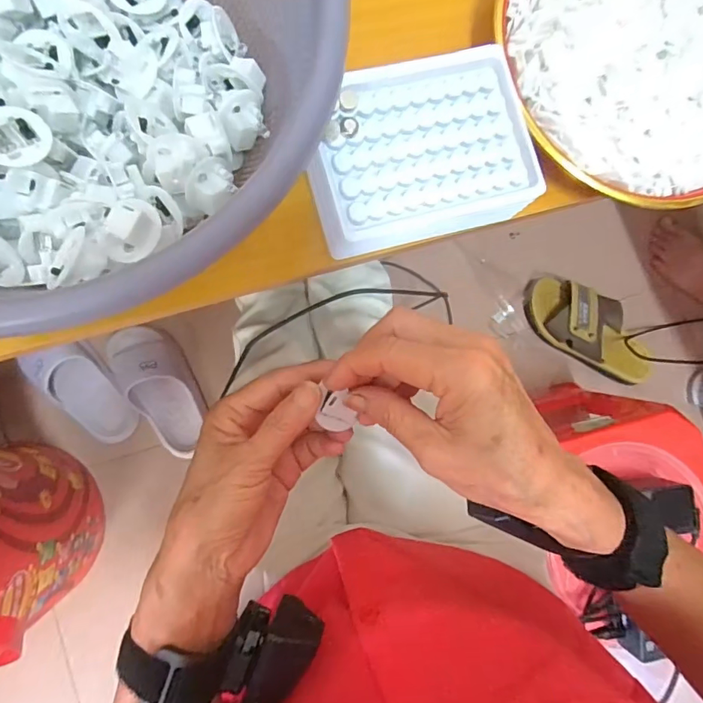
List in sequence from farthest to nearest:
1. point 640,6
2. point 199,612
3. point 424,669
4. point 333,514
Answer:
point 333,514, point 640,6, point 424,669, point 199,612

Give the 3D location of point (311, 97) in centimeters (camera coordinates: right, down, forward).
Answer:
(-1.7, -10.6, 19.6)

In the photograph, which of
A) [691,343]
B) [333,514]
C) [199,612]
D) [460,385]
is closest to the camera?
[460,385]

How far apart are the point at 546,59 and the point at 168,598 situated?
38.9 cm

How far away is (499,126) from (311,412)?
21.4cm

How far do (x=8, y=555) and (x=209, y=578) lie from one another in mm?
387

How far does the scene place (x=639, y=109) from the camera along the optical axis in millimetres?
325

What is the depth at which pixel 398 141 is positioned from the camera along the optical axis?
11.09 inches

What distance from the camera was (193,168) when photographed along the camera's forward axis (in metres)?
0.25

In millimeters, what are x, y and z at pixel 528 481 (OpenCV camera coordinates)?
(79, 58, 209)

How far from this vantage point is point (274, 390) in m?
0.26

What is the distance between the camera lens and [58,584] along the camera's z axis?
1.936ft

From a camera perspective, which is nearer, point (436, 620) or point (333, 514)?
point (436, 620)

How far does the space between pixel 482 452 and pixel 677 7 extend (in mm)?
345

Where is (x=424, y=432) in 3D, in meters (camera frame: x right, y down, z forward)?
(0.035, 0.038, 0.221)

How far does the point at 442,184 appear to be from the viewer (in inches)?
11.21

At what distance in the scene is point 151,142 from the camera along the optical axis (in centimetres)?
24.4

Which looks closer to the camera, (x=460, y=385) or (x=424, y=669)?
(x=460, y=385)

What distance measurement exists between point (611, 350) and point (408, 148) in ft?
2.42

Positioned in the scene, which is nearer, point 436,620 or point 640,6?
point 436,620

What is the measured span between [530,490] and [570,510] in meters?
0.02

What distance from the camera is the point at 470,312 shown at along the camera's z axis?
865 millimetres

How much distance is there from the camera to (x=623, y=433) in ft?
1.99
